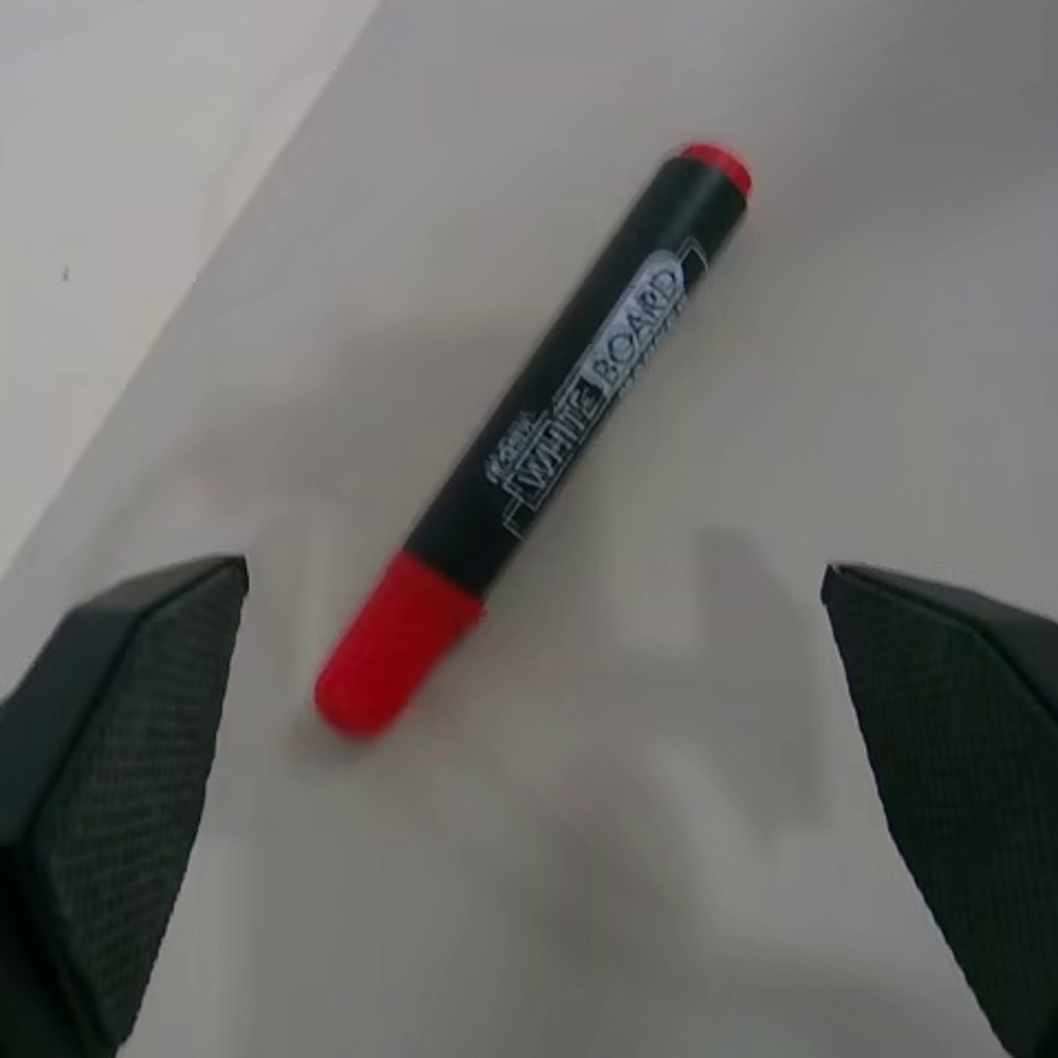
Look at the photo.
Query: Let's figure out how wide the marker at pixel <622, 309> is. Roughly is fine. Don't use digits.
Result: Two centimetres.
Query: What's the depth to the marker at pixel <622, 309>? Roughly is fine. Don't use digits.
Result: Seventeen centimetres.
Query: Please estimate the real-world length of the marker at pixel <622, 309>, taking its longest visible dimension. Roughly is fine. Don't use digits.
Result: Fourteen centimetres.
